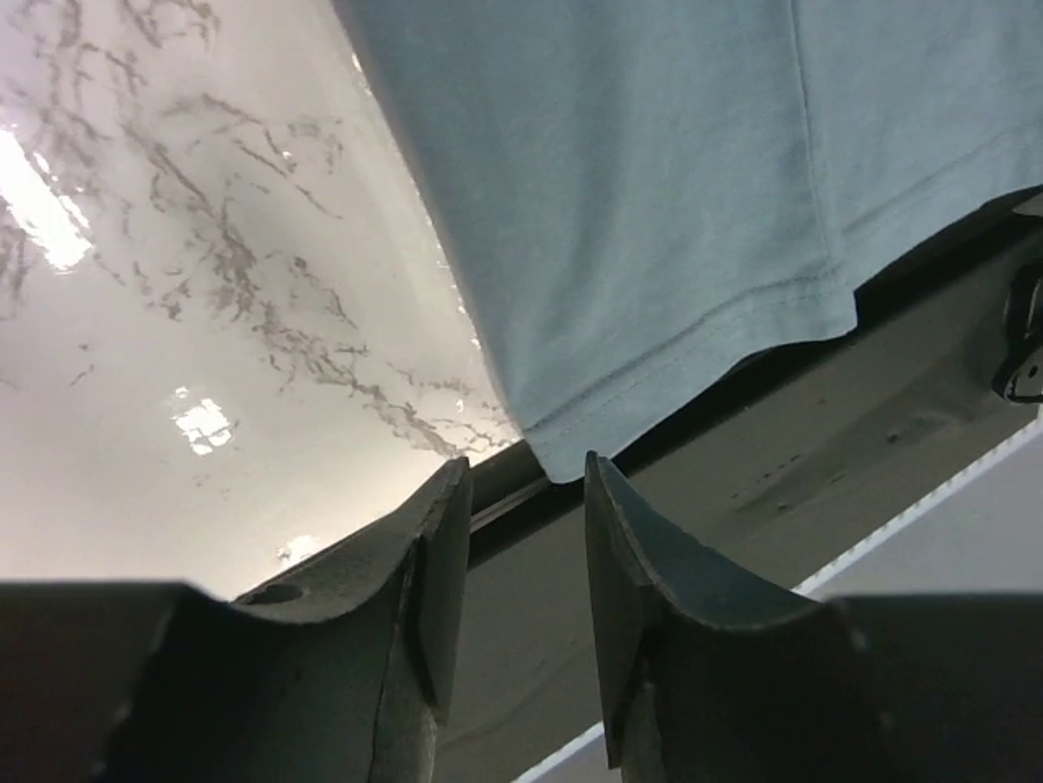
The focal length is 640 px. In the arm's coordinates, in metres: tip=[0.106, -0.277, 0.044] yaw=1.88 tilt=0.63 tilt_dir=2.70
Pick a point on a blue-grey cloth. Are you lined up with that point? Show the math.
Blue-grey cloth: at (668, 183)
Spot straight below the gripper: (465, 410)
Gap right in the image ≈ 0.062 m
Gap up in the image ≈ 0.058 m
Image right, in the arm's axes = (cos(yaw), sin(yaw)) = (cos(1.88), sin(1.88)) = (-0.304, 0.953)
Image up, in the arm's axes = (-sin(yaw), cos(yaw)) = (-0.953, -0.304)
Move = gap right × image right + gap up × image up = 0.062 × (-0.304, 0.953) + 0.058 × (-0.953, -0.304) = (-0.074, 0.041) m
Goal = tip + move = (0.106, -0.277) + (-0.074, 0.041) = (0.032, -0.236) m
Length of the move = √((-0.074)² + 0.041²) = 0.085 m
Lined up (within 0.02 m)? 0.085 ≥ 0.02, so no
